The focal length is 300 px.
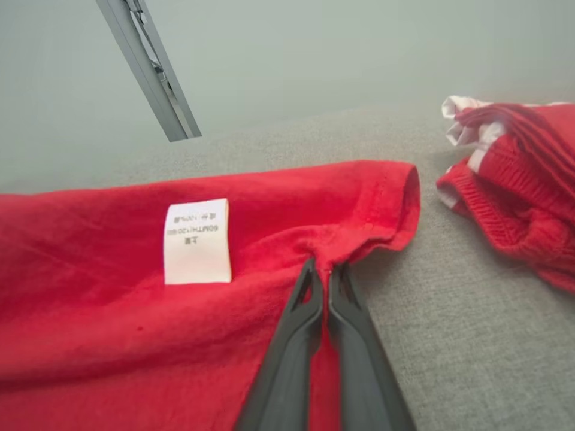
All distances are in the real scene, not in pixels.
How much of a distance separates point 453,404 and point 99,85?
0.745m

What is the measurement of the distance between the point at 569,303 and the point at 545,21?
658mm

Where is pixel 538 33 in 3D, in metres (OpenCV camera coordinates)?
(0.473, -0.348, 0.519)

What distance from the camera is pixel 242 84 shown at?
24.42 inches

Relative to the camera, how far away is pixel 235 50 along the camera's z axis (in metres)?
0.583

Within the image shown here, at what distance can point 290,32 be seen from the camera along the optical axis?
558mm

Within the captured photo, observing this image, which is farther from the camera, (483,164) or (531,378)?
(483,164)

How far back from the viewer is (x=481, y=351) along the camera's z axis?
11.3 centimetres

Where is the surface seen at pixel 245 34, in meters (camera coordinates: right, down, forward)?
(-0.075, -0.325, 0.566)

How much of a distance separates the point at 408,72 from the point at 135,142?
0.591 metres

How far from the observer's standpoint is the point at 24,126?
672 millimetres

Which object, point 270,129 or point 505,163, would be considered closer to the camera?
point 505,163

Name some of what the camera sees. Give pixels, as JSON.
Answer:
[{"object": "label", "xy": [198, 241]}, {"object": "red cloth", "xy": [87, 299]}]

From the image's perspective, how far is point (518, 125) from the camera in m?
0.139

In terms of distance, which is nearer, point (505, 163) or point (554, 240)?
point (554, 240)

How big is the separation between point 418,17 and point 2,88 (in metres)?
0.799

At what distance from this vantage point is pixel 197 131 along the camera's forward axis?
2.255 ft

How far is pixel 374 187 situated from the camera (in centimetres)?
15.2
